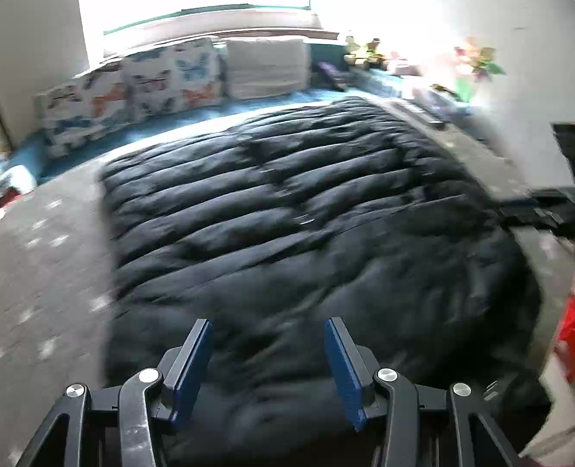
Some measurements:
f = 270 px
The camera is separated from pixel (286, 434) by 13 centimeters.
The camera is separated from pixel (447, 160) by 33 centimeters.
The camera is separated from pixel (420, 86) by 121 centimeters.
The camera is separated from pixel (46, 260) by 24 centimeters.
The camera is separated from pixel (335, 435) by 14 centimeters.
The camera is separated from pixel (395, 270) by 21 centimeters.
